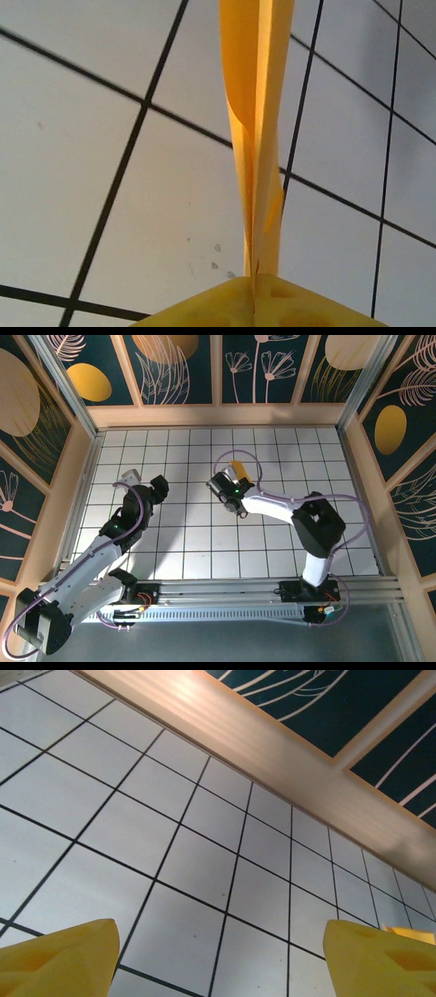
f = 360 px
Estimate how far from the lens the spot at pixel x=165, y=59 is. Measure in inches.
I'd estimate 8 inches.
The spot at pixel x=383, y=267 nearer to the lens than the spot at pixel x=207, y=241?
no
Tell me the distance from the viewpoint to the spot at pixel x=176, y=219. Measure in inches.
Approximately 7 inches.
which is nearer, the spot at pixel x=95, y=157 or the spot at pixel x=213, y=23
That would be the spot at pixel x=95, y=157.
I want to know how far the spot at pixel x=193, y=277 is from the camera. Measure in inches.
The spot at pixel x=193, y=277 sits about 7 inches away.
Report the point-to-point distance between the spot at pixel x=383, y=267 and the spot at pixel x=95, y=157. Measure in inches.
Approximately 9 inches.
